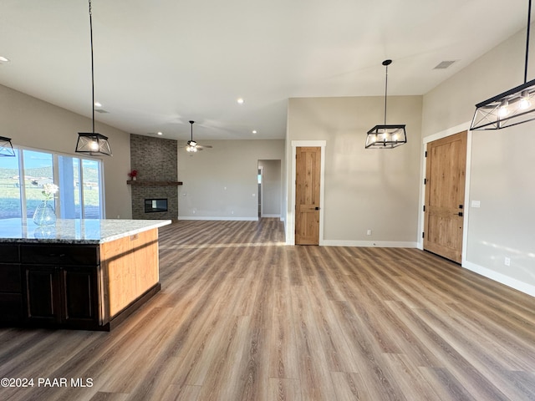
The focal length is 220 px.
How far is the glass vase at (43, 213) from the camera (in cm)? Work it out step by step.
Edges: (44, 200), (44, 225)
Real size: about 28.2 cm
Size in pixels = 225 - 200 = 25 px
Depth = focal length * real size / size in pixels = 220 * 28.2 / 25 = 248.2 cm
